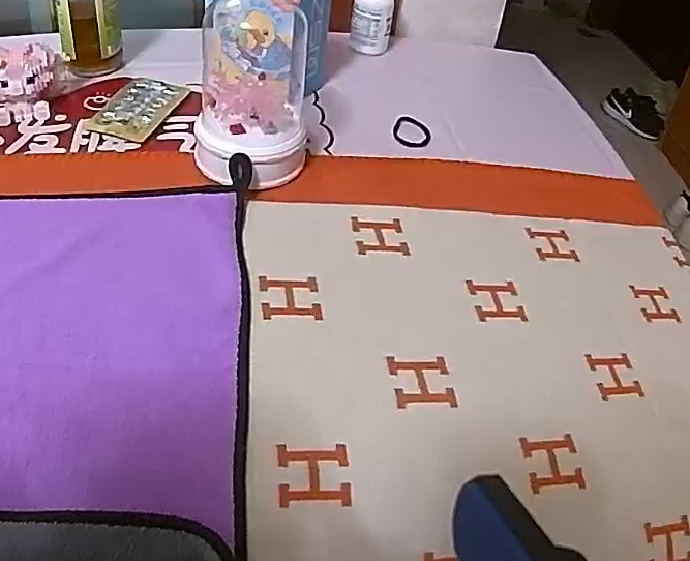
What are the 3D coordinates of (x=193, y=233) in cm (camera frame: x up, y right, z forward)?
(3.9, -12.4, 51.1)

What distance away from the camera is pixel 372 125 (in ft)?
2.210

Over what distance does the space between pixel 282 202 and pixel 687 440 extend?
40.9cm

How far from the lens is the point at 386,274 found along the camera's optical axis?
524mm

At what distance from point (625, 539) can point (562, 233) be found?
305 mm

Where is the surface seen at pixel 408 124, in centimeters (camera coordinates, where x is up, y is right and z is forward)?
(17.1, 7.4, 68.9)

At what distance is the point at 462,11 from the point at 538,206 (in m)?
0.383

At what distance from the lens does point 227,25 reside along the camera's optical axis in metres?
0.488

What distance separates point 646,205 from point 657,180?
166.3 cm

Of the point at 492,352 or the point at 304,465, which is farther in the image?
the point at 492,352

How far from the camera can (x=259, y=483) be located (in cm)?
38.1

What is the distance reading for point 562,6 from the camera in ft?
10.531

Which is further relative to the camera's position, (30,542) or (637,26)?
(637,26)

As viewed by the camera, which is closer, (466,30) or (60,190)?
(60,190)

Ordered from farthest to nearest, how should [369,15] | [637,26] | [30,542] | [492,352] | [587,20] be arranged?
1. [587,20]
2. [637,26]
3. [369,15]
4. [492,352]
5. [30,542]

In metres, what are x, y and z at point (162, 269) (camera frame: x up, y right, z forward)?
(0.009, -0.142, 0.482)

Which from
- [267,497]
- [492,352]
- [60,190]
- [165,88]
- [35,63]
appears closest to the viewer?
[267,497]

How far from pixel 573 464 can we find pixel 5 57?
0.642 meters

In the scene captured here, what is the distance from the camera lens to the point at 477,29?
2.868 feet

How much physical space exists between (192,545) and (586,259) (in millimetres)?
443

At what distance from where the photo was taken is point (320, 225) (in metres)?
0.552

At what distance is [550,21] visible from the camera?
3.009 metres

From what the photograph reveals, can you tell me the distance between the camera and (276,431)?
0.410 meters
